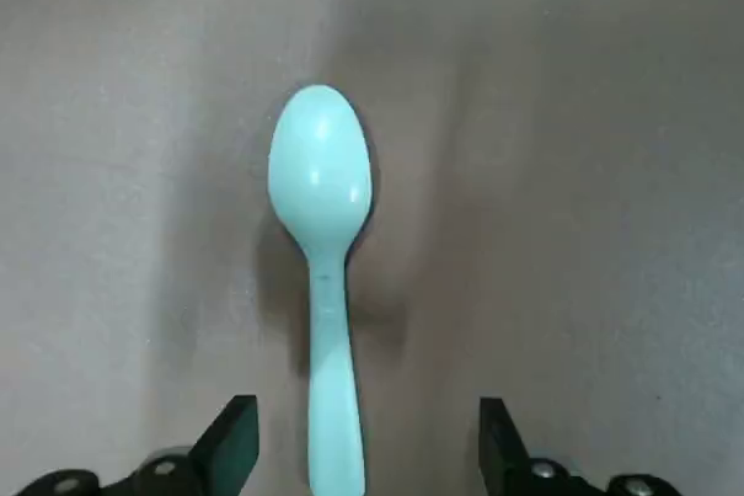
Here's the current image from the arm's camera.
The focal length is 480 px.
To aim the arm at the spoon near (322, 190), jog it 0.015 metres left and 0.072 metres up.
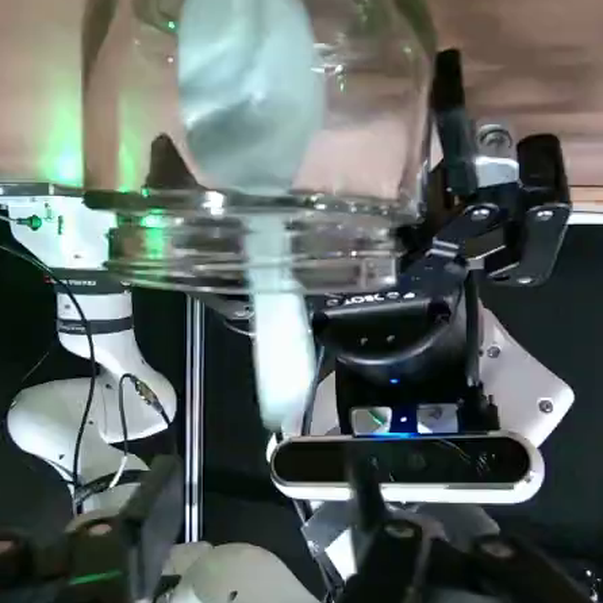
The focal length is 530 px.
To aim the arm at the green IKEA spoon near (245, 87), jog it 0.001 metres left and 0.100 metres up.
